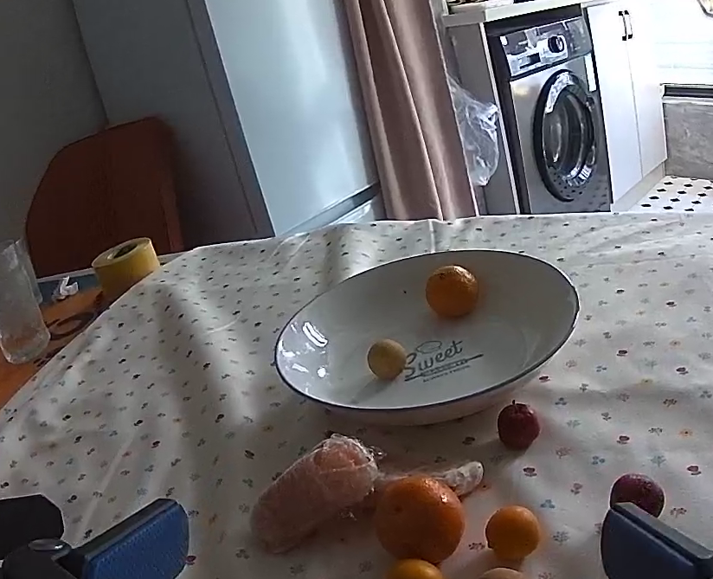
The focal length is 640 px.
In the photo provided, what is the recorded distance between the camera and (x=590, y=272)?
0.503 metres

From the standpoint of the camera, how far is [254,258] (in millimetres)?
735

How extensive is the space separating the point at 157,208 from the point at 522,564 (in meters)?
1.146

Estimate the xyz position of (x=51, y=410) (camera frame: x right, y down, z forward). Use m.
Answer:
(-0.267, 0.100, 0.510)

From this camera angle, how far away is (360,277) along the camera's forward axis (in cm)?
51.0

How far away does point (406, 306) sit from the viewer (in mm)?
500

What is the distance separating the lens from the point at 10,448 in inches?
18.32

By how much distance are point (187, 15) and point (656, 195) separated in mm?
2062

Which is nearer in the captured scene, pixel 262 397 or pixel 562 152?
pixel 262 397

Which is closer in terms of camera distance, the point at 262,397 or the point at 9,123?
the point at 262,397

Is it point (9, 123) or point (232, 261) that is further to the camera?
point (9, 123)

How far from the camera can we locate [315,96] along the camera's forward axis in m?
1.307

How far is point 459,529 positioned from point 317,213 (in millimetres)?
1111

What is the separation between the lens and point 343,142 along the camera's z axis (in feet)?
4.537

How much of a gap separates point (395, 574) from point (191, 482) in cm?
17.4

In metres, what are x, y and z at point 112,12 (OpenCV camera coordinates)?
(-0.553, -0.634, 1.291)

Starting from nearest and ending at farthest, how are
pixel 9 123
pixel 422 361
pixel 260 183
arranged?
pixel 422 361 → pixel 260 183 → pixel 9 123

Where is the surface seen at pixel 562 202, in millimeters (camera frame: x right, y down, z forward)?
(666, -290, 2014)

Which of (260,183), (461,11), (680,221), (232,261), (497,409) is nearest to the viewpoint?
(497,409)

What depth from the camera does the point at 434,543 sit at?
0.271 m

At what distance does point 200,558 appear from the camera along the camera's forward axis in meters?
0.323

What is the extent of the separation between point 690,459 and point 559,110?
5.976 feet

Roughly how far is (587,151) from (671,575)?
2205 mm
